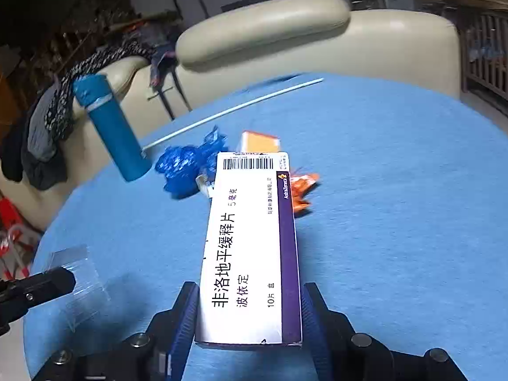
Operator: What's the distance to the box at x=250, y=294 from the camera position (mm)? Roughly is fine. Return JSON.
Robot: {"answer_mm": 113}
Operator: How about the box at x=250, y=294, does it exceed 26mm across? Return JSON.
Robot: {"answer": true}
